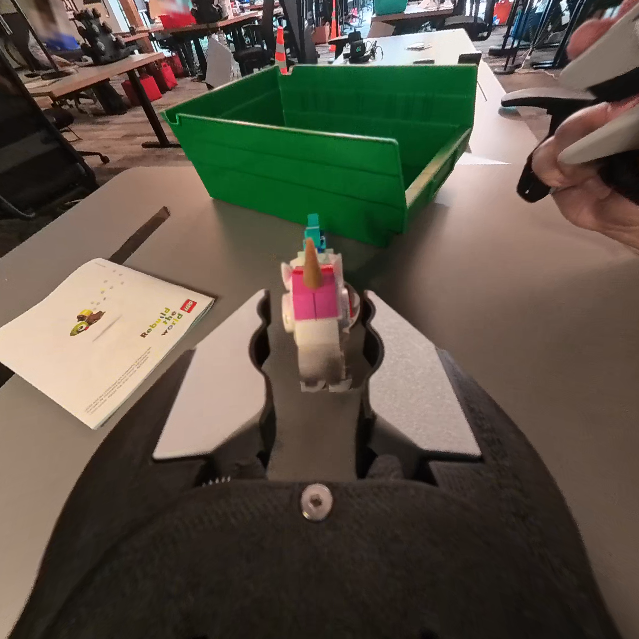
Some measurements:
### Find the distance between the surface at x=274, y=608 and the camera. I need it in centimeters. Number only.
3.9

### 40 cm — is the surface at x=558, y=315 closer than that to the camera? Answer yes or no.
Yes.

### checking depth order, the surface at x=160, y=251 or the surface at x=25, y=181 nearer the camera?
surface at x=160, y=251

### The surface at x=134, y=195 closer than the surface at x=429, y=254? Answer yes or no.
No.

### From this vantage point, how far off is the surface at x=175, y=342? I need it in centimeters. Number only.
22.3

